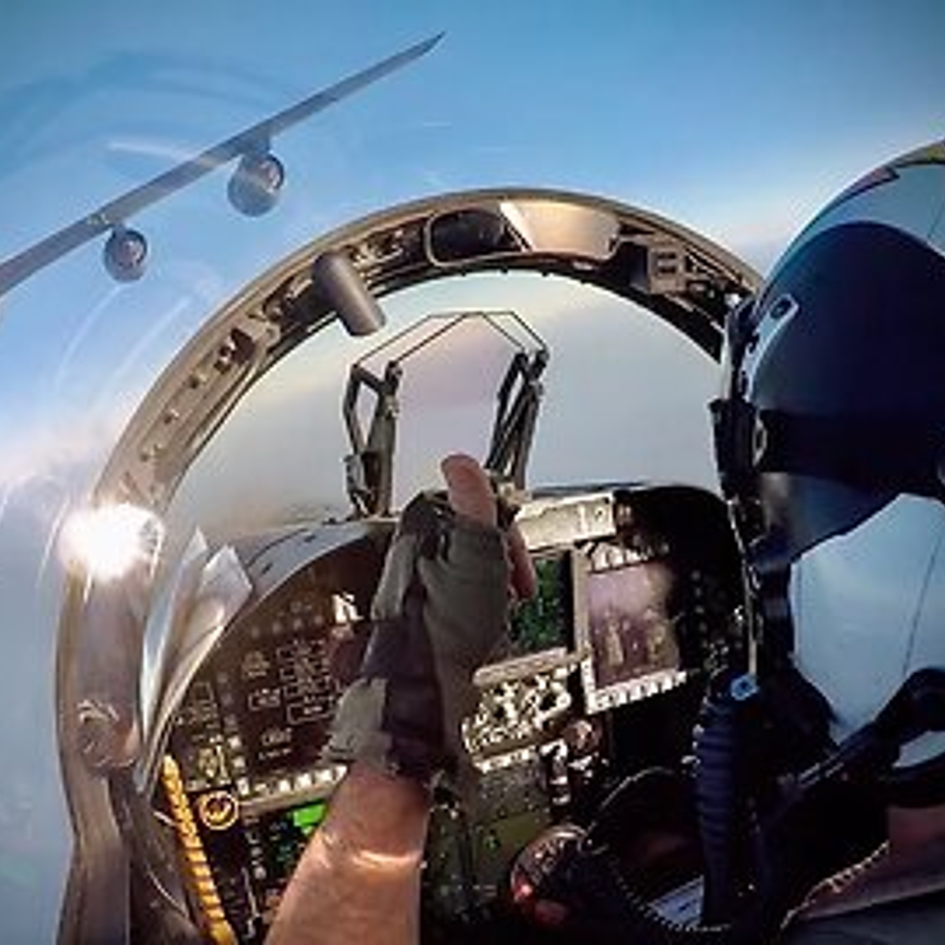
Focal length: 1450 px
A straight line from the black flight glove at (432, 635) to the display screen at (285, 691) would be 34.7 cm long.
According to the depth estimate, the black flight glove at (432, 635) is 82.5 cm from the camera.
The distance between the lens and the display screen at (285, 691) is 114.3 cm.
